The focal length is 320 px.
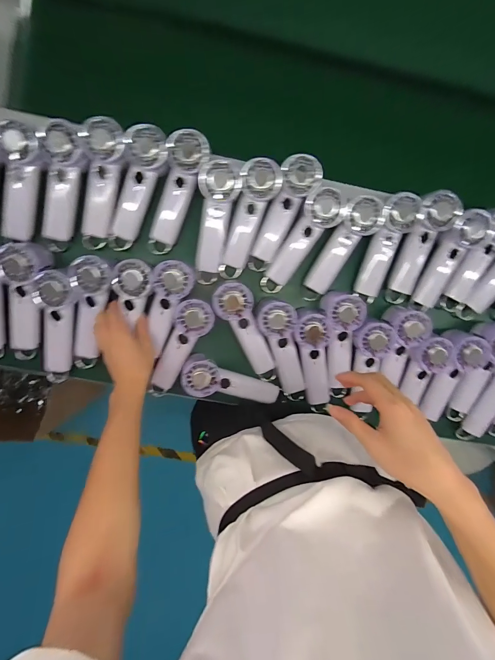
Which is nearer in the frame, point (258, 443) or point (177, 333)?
point (258, 443)

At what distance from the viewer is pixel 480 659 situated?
0.638 ft

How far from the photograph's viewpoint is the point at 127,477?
1.321ft

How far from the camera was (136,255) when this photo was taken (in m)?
0.57

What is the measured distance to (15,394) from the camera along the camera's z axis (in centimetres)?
111.4

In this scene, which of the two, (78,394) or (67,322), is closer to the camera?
(67,322)

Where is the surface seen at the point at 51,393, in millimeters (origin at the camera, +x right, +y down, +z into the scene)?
(-720, 234, 1187)

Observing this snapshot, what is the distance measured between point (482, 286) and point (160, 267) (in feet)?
1.88

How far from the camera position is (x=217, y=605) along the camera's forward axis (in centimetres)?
25.6

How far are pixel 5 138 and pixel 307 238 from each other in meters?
0.49

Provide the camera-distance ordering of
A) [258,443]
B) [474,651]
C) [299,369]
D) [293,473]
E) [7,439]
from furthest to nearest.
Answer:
[7,439] > [299,369] > [258,443] > [293,473] > [474,651]

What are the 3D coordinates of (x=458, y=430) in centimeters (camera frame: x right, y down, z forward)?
(41.8, 19.9, 63.8)

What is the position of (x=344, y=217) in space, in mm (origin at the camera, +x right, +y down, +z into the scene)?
(158, -182, 523)

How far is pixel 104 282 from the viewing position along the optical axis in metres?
0.52

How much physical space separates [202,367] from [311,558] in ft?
1.08

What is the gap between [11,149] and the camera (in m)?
0.49

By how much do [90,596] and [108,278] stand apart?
1.325ft

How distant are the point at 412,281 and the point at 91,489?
0.59m

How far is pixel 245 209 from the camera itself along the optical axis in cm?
53.5

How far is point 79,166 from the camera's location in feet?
1.68

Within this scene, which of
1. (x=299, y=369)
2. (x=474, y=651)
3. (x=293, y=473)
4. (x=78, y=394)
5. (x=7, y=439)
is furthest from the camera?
(x=78, y=394)

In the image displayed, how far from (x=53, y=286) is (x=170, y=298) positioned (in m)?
0.18

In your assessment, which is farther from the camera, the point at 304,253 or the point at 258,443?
the point at 304,253
